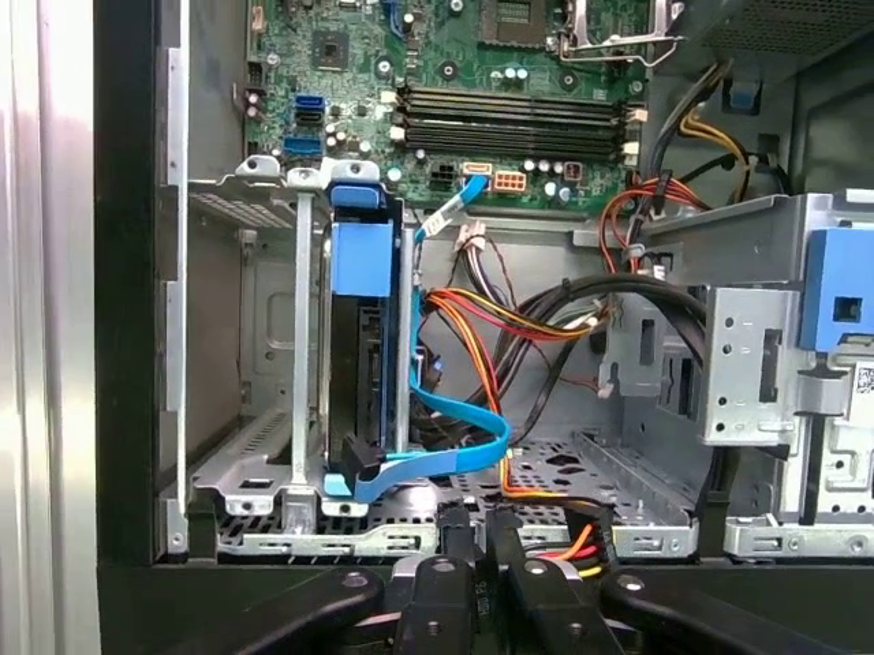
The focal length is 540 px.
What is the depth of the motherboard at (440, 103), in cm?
33.0
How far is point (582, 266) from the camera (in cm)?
36.4
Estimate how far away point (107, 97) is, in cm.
17.2
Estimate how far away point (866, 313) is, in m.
0.200
